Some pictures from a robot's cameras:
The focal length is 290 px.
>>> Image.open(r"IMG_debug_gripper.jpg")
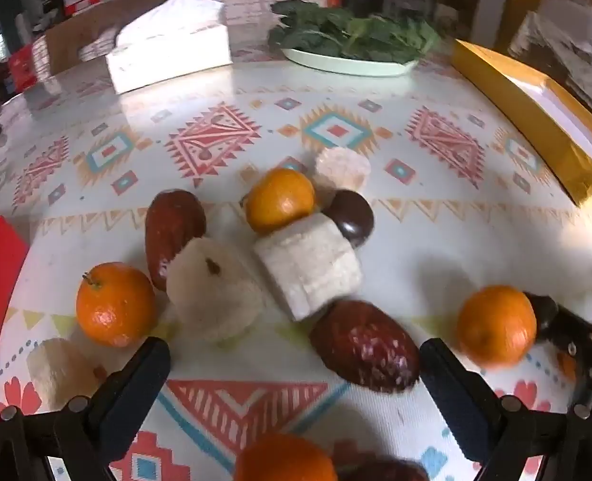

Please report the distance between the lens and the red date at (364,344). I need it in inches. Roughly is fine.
4 inches
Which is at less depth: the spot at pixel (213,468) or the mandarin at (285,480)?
the mandarin at (285,480)
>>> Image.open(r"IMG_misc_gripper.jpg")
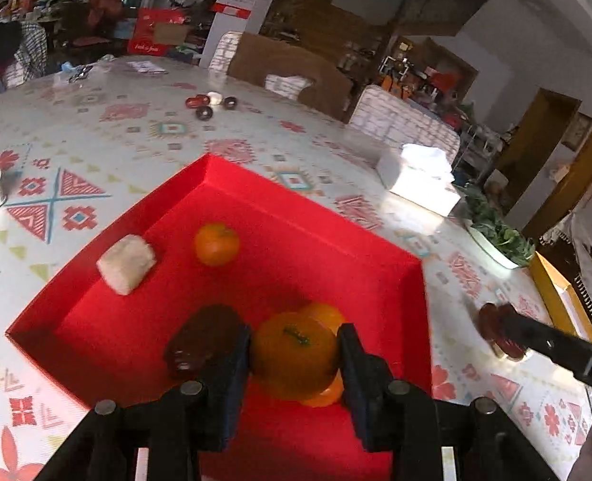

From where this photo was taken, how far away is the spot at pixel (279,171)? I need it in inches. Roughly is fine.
15 inches
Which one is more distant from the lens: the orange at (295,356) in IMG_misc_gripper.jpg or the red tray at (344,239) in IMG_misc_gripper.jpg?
the red tray
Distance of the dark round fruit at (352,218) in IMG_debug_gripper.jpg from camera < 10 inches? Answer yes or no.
yes
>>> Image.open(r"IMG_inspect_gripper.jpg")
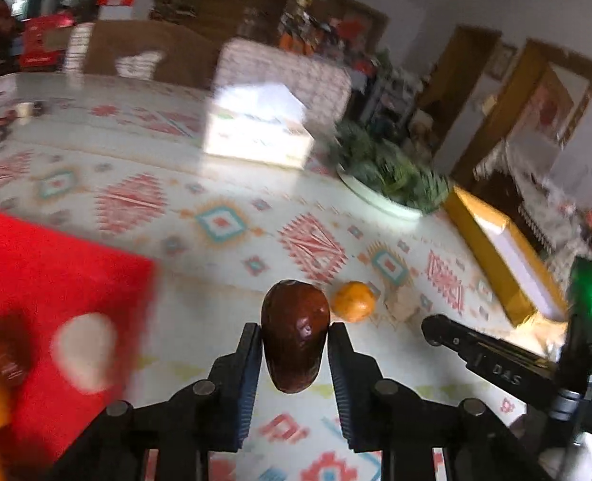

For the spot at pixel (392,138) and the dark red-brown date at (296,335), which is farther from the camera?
the spot at pixel (392,138)
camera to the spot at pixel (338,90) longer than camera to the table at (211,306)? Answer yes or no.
yes
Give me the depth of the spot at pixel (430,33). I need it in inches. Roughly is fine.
127 inches
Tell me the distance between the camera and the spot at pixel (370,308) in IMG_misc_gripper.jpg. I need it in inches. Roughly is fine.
10 inches
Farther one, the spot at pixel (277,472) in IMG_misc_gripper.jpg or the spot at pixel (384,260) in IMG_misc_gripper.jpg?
the spot at pixel (384,260) in IMG_misc_gripper.jpg
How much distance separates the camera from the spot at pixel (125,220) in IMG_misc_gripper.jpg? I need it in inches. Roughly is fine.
7 inches
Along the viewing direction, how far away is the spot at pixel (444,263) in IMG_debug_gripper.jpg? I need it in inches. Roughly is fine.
5 inches
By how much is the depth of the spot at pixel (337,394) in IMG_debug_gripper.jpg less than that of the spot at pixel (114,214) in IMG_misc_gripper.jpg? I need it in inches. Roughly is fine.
4 inches
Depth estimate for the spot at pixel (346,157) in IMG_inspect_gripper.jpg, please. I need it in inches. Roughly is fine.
17 inches
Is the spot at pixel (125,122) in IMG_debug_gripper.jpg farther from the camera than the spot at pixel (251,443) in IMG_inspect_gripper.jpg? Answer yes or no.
yes
